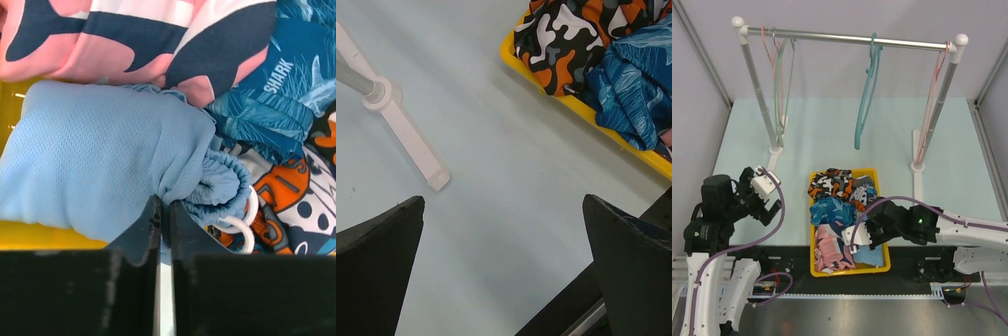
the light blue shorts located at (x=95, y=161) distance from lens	14.7 cm
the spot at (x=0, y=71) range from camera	14.8 cm
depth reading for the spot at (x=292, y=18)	17.3 cm
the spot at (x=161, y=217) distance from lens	11.5 cm
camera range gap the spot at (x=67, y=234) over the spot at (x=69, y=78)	2.5 cm
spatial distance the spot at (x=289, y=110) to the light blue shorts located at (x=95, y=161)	12.8 cm
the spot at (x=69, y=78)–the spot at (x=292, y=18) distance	14.6 cm
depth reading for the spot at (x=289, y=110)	17.9 cm
